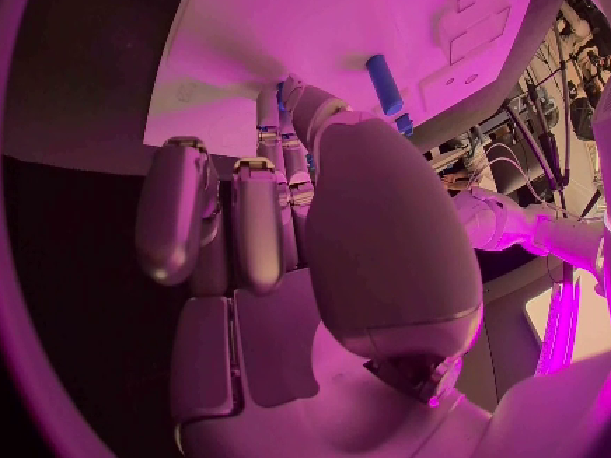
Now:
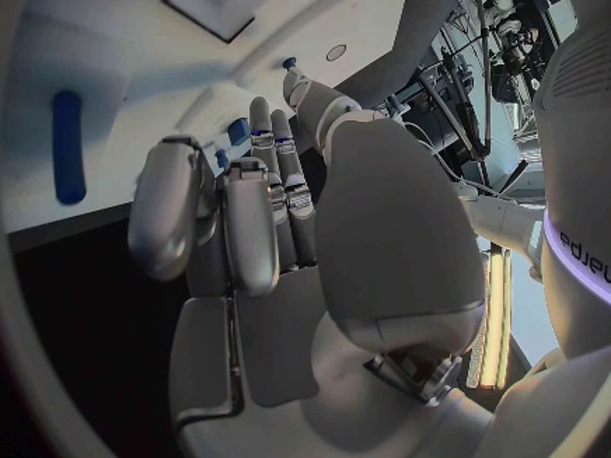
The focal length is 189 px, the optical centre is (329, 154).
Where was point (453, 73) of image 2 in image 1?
[537, 104]
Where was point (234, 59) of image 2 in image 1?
[428, 74]
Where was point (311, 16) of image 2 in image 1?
[470, 57]
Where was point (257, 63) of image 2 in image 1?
[437, 79]
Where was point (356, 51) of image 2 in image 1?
[478, 80]
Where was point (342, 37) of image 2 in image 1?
[476, 70]
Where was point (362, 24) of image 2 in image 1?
[486, 63]
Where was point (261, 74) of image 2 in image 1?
[434, 86]
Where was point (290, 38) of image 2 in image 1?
[458, 68]
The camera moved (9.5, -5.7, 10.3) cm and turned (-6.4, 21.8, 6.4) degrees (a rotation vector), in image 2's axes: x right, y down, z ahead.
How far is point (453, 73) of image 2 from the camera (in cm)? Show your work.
Match in image 1: (537, 104)
Lens distortion: too large to triangulate
Estimated depth ≈ 59.5 cm
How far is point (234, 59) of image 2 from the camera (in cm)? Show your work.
Match in image 1: (428, 74)
Lens distortion: too large to triangulate
Estimated depth ≈ 11.9 cm
